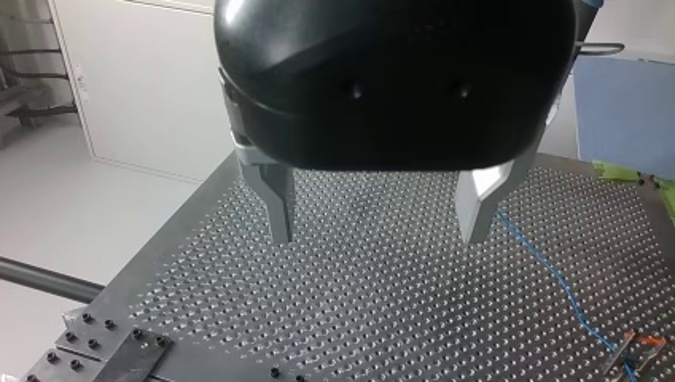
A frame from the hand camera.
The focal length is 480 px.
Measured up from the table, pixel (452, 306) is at 0 cm.
